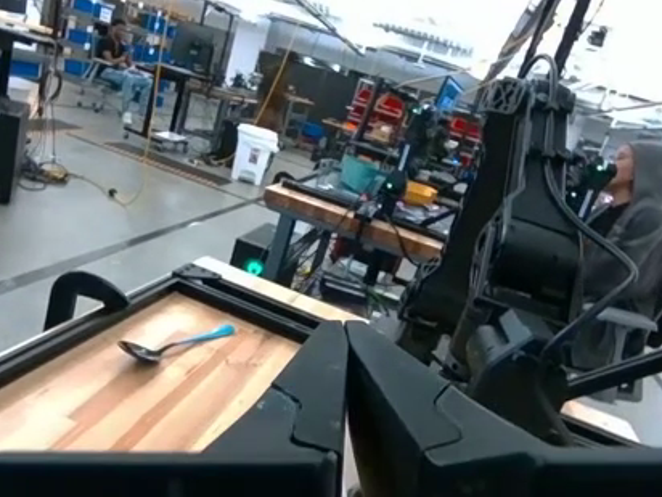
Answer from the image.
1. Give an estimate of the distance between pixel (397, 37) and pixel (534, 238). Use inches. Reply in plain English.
Pixel (397, 37) and pixel (534, 238) are 203.1 inches apart.
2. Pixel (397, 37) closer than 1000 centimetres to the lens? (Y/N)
Y
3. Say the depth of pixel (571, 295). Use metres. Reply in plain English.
The estimated depth of pixel (571, 295) from the camera is 0.399 metres.
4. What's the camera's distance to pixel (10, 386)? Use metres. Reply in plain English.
Relative to the camera, pixel (10, 386) sits at a depth of 0.478 metres.
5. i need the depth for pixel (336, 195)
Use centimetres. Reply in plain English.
Relative to the camera, pixel (336, 195) sits at a depth of 195.6 centimetres.
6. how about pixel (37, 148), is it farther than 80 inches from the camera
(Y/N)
Y
